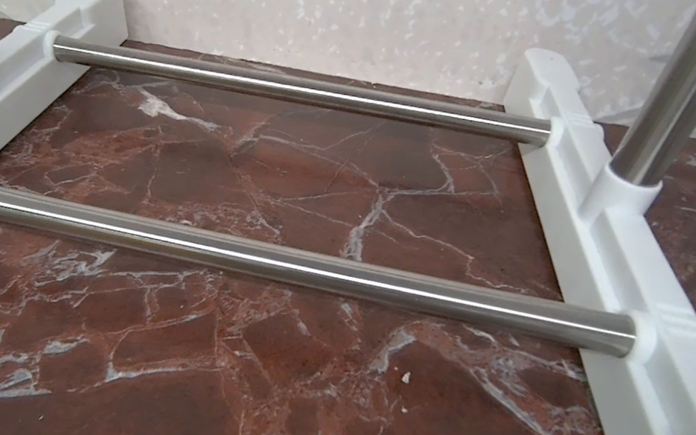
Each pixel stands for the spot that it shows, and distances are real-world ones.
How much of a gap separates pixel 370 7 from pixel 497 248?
240mm

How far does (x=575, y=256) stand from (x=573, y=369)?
54 mm

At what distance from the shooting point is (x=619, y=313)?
227 millimetres

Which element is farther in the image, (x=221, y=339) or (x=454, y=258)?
(x=454, y=258)

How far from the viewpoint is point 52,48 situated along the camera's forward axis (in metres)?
0.326

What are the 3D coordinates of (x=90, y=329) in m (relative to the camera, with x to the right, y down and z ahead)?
(-0.117, 0.047, 0.211)

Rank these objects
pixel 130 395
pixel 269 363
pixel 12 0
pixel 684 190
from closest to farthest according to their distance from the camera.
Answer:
pixel 130 395 < pixel 269 363 < pixel 684 190 < pixel 12 0

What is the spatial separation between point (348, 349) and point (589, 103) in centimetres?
35.9

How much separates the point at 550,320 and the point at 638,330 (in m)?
0.033

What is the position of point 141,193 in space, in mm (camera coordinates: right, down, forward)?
(-125, -13, 286)

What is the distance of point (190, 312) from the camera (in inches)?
9.04

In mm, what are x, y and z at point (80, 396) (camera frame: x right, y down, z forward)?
(-108, 68, 188)

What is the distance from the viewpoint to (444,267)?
285 mm

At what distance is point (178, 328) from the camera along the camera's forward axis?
0.221m

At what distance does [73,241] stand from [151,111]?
135mm

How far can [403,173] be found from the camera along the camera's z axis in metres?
0.346

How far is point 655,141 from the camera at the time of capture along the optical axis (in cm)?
24.5

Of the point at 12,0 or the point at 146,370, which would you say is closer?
the point at 146,370

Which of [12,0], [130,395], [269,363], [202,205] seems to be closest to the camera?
[130,395]

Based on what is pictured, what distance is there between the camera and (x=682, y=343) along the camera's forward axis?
0.693 ft

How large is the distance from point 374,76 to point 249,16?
124 millimetres

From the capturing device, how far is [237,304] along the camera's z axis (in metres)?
0.238

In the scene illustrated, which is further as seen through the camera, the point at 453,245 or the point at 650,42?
the point at 650,42
